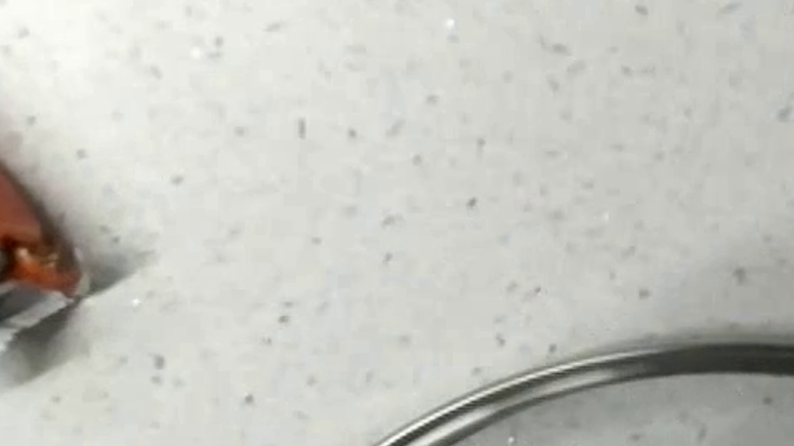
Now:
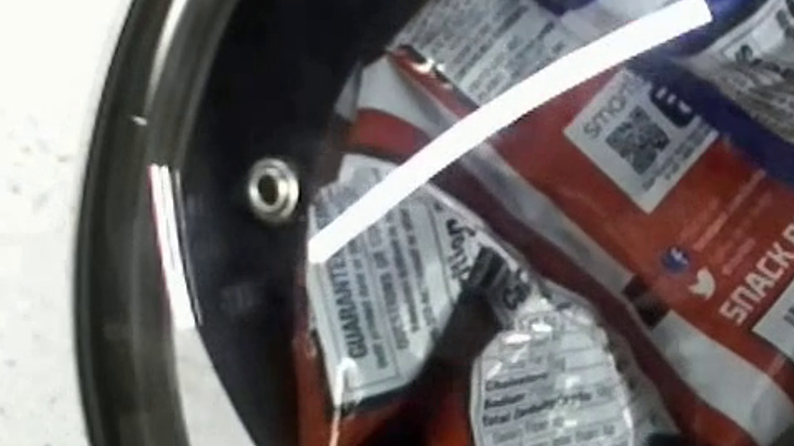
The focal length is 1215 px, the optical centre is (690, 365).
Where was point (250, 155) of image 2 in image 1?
out of view
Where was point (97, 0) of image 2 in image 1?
out of view
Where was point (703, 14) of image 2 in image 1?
out of view
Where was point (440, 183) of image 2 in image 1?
out of view
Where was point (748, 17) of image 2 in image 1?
out of view
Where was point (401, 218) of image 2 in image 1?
out of view
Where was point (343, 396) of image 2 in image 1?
out of view
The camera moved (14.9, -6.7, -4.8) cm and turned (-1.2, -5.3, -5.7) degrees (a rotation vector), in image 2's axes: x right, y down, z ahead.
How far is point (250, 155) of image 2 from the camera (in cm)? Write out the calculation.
In image 1: out of view, so can't triangulate
Depth by eye ≈ 22.3 cm
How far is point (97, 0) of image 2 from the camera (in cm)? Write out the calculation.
In image 1: out of view, so can't triangulate
Depth by eye ≈ 28.1 cm
